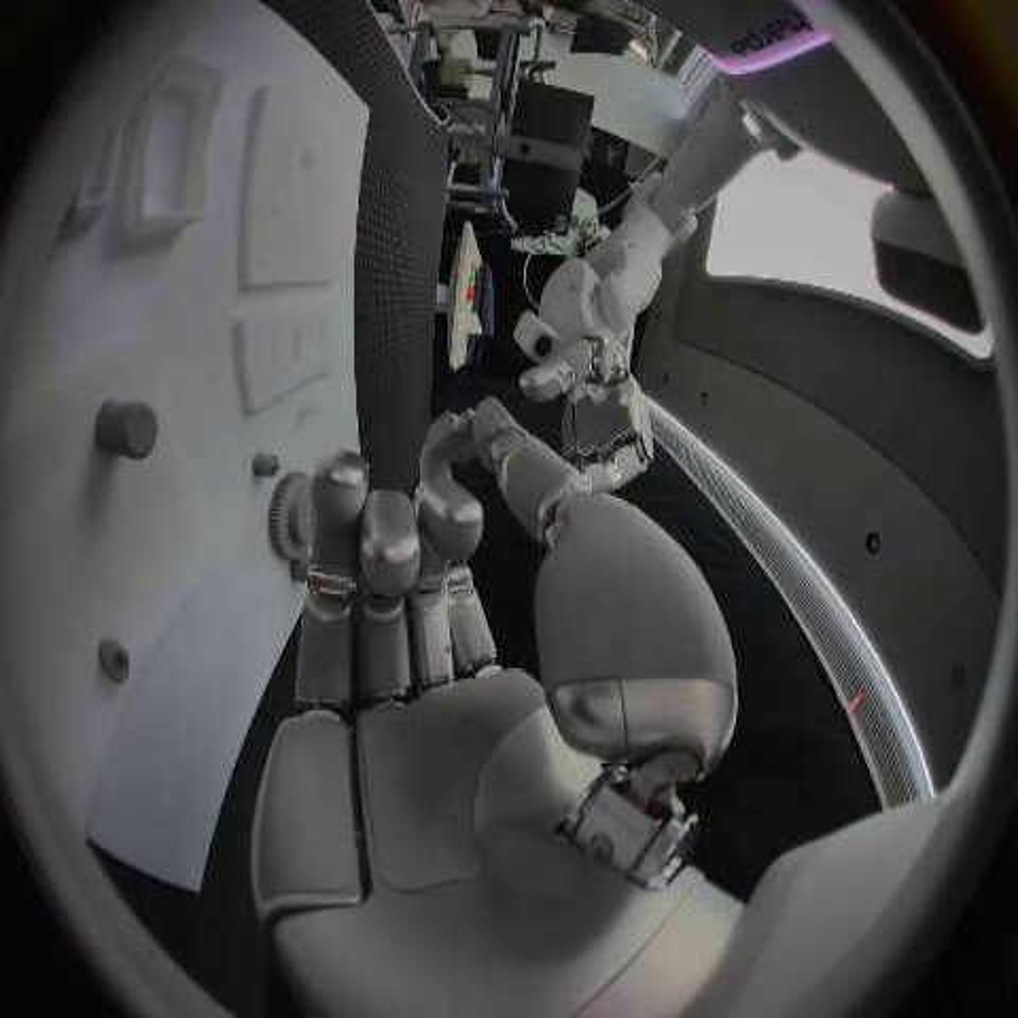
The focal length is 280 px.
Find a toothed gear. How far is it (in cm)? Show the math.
Pixel: (291, 499)
Edges: (290, 474), (290, 560)
Span in pixels = 560 - 474 = 86 px
True span ≈ 5.8 cm
Distance from the camera = focal length * true span / span in pixels = 280 * 5.8 / 86 = 18.9 cm
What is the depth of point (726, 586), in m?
1.181
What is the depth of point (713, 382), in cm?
168.4
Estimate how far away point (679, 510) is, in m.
1.662
